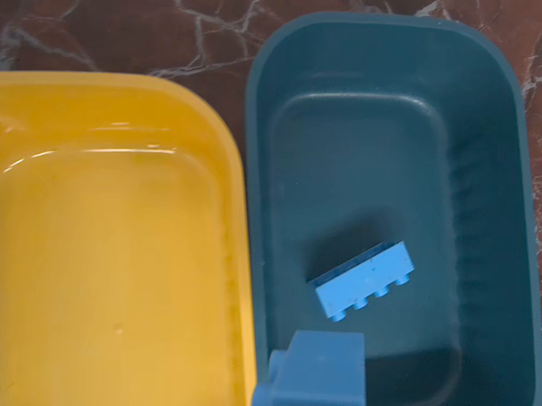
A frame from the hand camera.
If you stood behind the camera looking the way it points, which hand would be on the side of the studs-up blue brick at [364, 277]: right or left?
Right.

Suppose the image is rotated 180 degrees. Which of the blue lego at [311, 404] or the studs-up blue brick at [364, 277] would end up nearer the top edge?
The blue lego.

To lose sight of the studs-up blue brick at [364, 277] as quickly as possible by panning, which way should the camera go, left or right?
Left.

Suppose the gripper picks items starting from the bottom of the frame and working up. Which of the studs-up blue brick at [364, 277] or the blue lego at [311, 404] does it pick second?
The studs-up blue brick.

